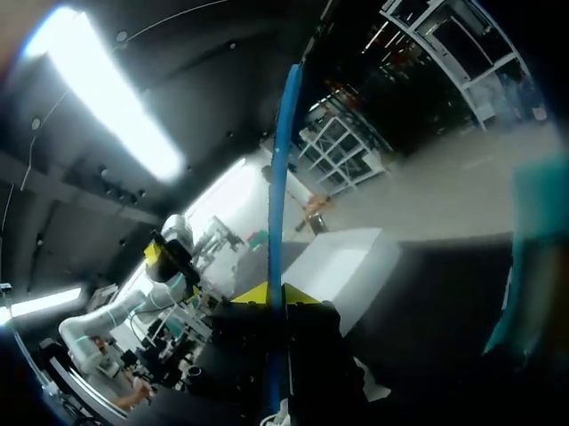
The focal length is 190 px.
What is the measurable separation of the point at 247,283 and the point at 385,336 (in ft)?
4.559

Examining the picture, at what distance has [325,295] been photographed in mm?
531

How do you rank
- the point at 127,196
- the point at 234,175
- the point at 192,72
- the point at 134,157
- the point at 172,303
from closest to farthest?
the point at 172,303, the point at 192,72, the point at 134,157, the point at 127,196, the point at 234,175

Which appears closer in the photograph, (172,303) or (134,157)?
(172,303)

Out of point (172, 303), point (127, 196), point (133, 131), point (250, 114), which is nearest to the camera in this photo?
point (172, 303)

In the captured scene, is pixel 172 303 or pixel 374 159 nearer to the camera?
pixel 172 303

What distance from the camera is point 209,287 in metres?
3.573

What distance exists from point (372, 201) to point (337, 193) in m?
2.305

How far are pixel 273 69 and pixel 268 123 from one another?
199.7 cm

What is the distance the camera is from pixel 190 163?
4285 millimetres

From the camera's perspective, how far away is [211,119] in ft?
11.353

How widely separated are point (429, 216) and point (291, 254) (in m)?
1.395

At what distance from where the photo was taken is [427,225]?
132.4 centimetres

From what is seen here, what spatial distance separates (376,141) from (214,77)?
3049 millimetres

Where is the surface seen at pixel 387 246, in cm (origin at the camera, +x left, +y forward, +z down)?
(-25.6, 38.5, 7.3)

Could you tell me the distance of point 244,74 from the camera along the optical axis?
2762mm

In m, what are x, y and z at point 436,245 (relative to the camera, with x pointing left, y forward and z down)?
(-0.350, 0.303, 0.067)

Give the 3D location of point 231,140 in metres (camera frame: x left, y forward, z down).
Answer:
(1.308, 4.854, -2.089)

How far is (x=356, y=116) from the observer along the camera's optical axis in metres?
2.711

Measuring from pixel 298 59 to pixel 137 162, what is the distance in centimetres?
369.0

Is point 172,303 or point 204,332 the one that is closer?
point 172,303

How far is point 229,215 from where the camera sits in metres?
4.686

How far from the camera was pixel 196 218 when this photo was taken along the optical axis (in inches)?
176.91
